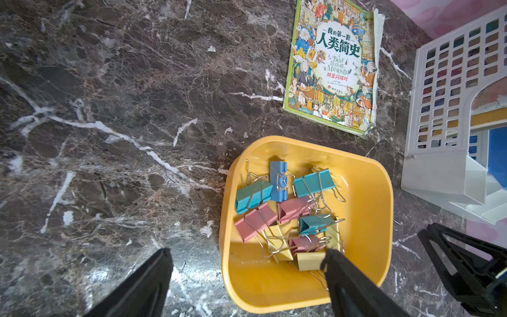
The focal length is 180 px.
Putting the teal binder clip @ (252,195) and the picture book in a lunchbox without changing their sideways order in the image, on which side does the teal binder clip end up: right or left?
(1) left
(2) right
(1) left

Suppose a calibration error shifted a marker from the picture book to the teal binder clip. In which direction is the shift, left or right?
(1) left
(2) right
(1) left

